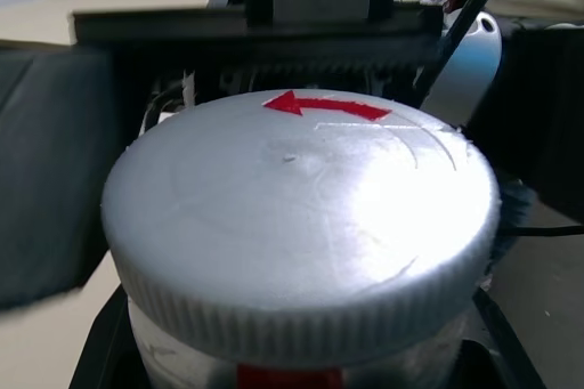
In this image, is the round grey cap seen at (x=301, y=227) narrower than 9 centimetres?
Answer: Yes
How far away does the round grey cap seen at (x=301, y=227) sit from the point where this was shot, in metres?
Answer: 0.063
